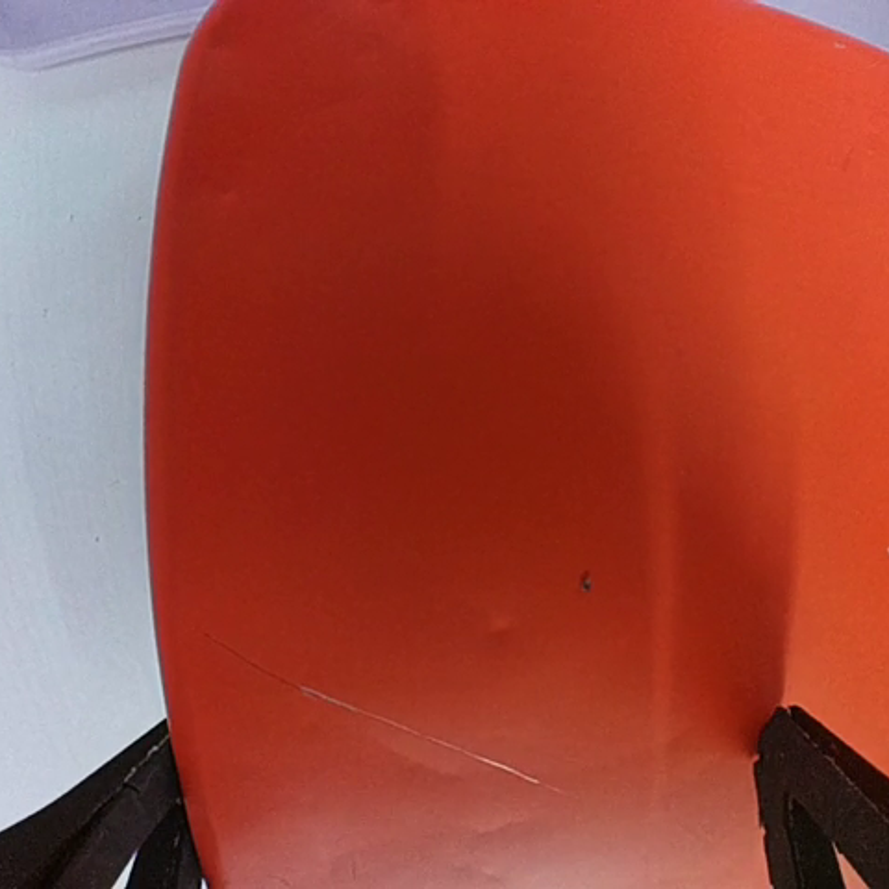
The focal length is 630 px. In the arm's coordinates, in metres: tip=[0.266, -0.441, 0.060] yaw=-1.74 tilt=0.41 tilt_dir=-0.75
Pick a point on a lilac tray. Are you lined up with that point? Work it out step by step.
Lilac tray: at (13, 32)
Spot straight below the gripper: (486, 758)
Offset right in the image ≈ -0.113 m
Offset up in the image ≈ 0.156 m
Image right, in the arm's axes = (cos(yaw), sin(yaw)) = (cos(-1.74), sin(-1.74)) = (-0.168, -0.986)
Image up, in the arm's axes = (-sin(yaw), cos(yaw)) = (0.986, -0.168)
Move = offset right * image right + offset up * image up = -0.113 * (-0.168, -0.986) + 0.156 * (0.986, -0.168) = (0.173, 0.085) m
Target = tip + move = (0.266, -0.441) + (0.173, 0.085) = (0.439, -0.356) m
Distance to move = sqrt(0.173^2 + 0.085^2) = 0.193 m
Lined up (within 0.02 m)? 0.193 >= 0.02, so no
